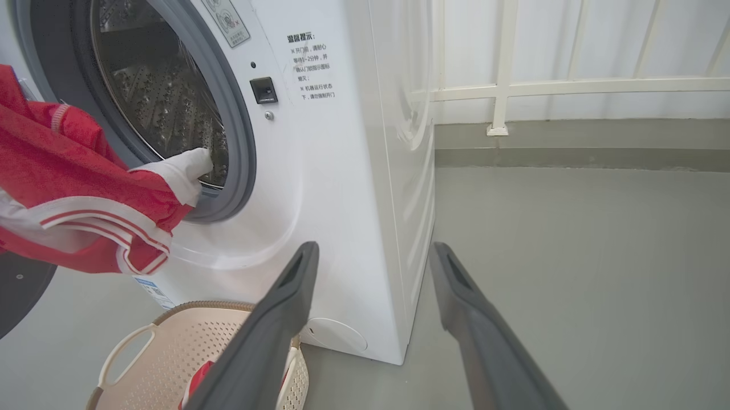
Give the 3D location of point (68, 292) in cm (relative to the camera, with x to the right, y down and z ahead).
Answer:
(-83.7, 25.1, 75.0)

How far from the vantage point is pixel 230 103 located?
0.259 metres

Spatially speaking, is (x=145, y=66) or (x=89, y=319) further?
(x=89, y=319)

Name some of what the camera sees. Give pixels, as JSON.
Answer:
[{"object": "grey ring", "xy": [242, 142]}]

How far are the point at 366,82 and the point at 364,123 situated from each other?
0.102 feet

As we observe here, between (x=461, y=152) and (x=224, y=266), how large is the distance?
0.773m

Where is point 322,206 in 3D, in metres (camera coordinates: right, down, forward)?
(-0.041, 0.003, 0.279)

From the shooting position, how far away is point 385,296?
1.079 feet

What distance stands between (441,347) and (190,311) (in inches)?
17.05

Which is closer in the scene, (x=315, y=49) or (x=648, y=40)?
(x=315, y=49)

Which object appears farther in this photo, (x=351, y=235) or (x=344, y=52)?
(x=351, y=235)

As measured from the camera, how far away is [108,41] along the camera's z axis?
0.379 m

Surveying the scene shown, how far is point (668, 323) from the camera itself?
0.424m

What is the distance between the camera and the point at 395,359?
1.369 ft

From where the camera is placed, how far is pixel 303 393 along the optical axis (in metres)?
0.401

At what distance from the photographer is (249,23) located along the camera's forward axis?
212mm

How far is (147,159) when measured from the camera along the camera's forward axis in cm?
42.9

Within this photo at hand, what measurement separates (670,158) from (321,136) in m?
1.043
